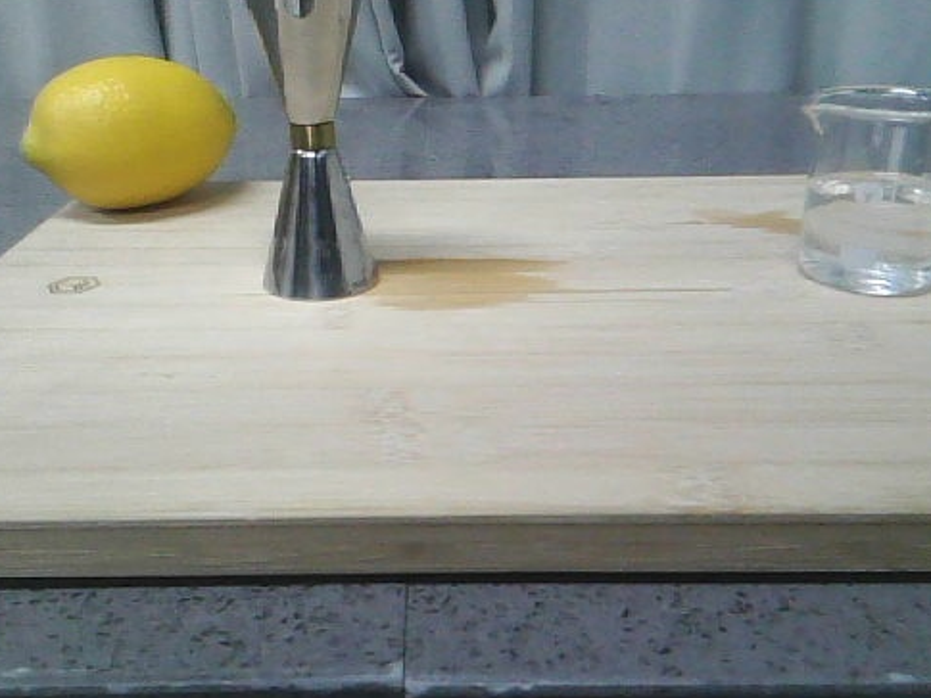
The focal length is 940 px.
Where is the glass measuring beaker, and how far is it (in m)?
(876, 211), 0.300 m
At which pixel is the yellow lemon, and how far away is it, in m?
(116, 133), 0.377 m
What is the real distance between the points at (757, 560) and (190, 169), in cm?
28.3
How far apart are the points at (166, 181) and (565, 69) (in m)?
0.476
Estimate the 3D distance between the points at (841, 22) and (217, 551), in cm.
73.4
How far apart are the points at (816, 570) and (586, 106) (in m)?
0.640
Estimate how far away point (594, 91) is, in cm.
79.3
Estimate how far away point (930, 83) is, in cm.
75.3
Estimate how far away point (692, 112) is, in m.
0.757
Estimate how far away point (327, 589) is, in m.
0.210
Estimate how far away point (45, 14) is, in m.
0.735
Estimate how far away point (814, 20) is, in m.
0.772
